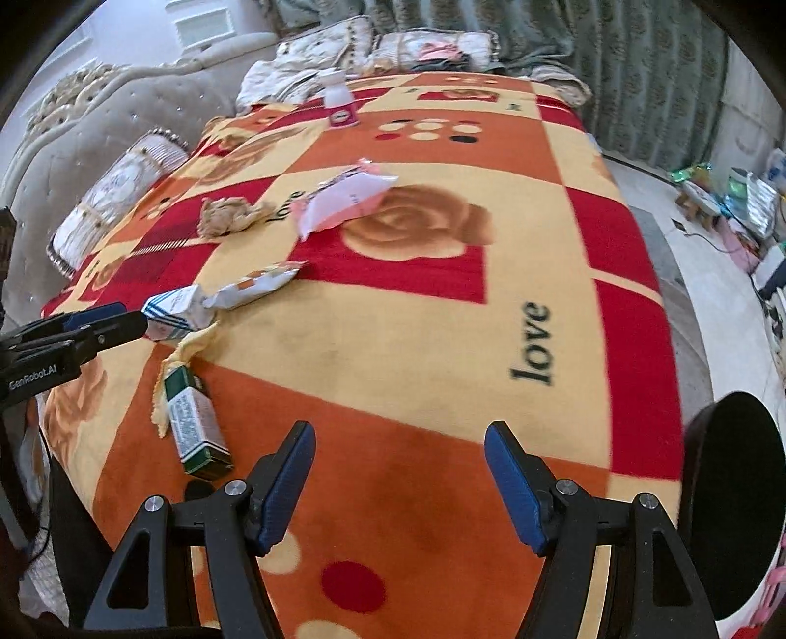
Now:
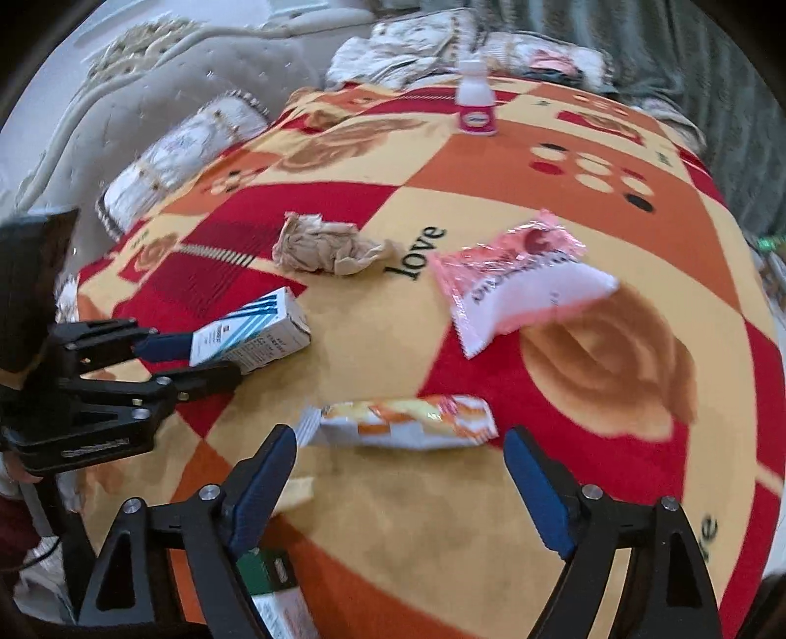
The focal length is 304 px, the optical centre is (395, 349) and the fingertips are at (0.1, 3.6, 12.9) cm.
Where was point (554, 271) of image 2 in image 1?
[349, 181]
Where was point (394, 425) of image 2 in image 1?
[256, 279]
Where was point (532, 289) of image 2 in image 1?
[337, 195]
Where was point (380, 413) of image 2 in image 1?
[249, 273]
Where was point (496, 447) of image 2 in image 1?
[321, 280]
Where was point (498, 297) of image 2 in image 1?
[315, 204]
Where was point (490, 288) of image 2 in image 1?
[310, 201]
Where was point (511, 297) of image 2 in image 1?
[325, 203]
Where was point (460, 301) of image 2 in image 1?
[300, 217]
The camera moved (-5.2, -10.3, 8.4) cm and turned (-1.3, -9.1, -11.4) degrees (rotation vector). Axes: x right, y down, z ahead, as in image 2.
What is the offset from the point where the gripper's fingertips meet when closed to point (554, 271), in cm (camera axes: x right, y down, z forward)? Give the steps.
In image 1: (349, 181)
Lens distortion: too large to triangulate
Depth ≈ 12.8 cm
Right of the camera ≈ 7.6 cm
Down from the camera ≈ -3.8 cm
From the fingertips = (right, down, depth) - fingertips = (7.6, -3.8, 12.8) - (0.1, 3.6, 12.9) = (7.5, -7.4, -0.1) cm
Between the fingers? no
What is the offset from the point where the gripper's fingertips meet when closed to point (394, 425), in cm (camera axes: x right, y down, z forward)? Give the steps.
In image 1: (256, 279)
Lens distortion: too large to triangulate
Depth ≈ 12.1 cm
Right of the camera = (x - centre x) × depth / focal length = (394 - 395) × 12.1 / 304 = 0.0 cm
Down from the camera = (y - centre y) × depth / focal length = (425 - 349) × 12.1 / 304 = 3.0 cm
From the fingertips = (right, down, depth) - fingertips = (0.0, 3.0, 12.1) - (0.1, 3.6, 12.9) = (-0.1, -0.6, -0.8) cm
Between the fingers? yes
